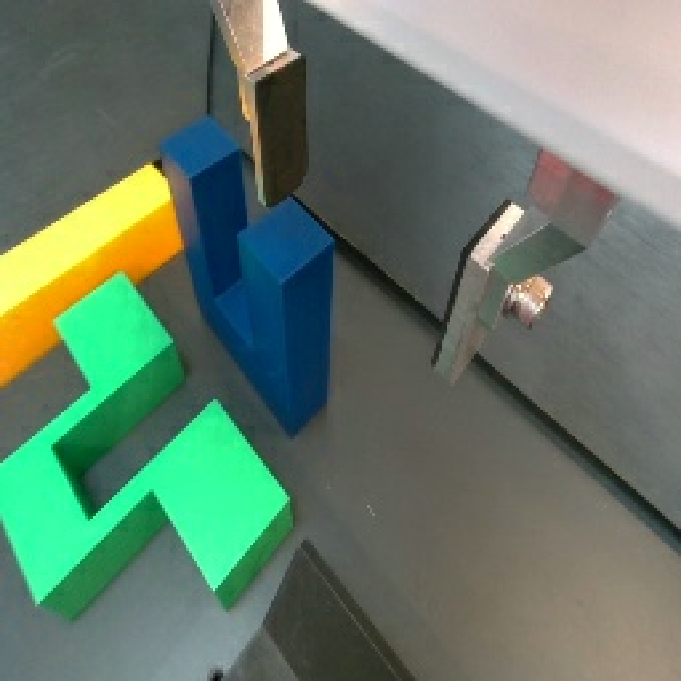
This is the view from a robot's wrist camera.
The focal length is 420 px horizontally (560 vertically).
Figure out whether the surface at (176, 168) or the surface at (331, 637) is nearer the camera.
The surface at (331, 637).
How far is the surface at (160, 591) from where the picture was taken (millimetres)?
205 mm.
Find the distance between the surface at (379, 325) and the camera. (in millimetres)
289 mm.
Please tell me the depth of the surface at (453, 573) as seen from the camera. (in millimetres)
214 mm.
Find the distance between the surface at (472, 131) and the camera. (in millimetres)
271 mm.
